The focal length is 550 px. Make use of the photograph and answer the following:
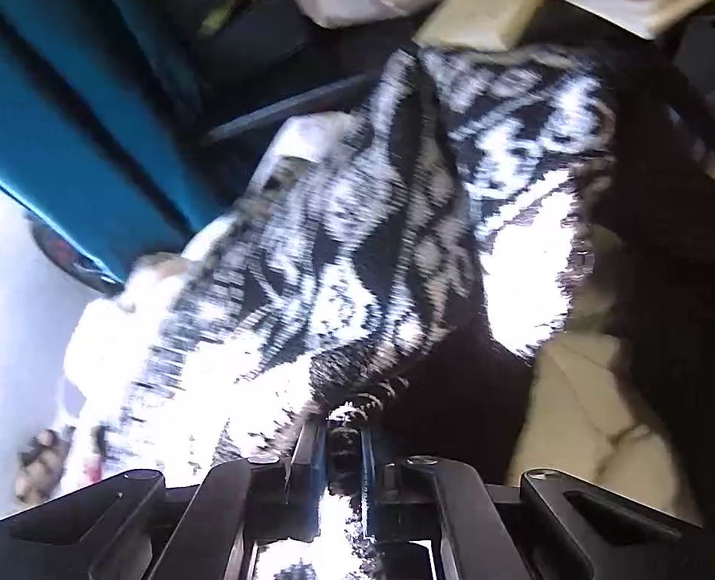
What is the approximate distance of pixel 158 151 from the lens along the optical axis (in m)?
0.585

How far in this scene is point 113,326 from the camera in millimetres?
639

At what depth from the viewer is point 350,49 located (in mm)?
507

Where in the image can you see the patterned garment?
(398,228)

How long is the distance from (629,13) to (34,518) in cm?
39.3

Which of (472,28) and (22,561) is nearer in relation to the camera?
(22,561)

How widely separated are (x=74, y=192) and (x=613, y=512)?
2.085ft

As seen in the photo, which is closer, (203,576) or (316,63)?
(203,576)

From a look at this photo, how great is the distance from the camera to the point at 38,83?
1.551 feet

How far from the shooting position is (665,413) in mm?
199

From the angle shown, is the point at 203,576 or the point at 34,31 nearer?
the point at 203,576

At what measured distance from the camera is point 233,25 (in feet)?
1.838

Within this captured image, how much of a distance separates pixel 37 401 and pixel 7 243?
0.599m

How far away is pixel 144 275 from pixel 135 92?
0.236 meters

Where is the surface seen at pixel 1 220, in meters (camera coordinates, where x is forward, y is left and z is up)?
(1.721, 1.271, 0.259)

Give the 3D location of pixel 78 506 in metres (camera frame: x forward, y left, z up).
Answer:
(0.074, 0.043, -0.033)

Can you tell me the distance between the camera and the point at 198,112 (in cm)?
61.6

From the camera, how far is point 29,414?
1.808m
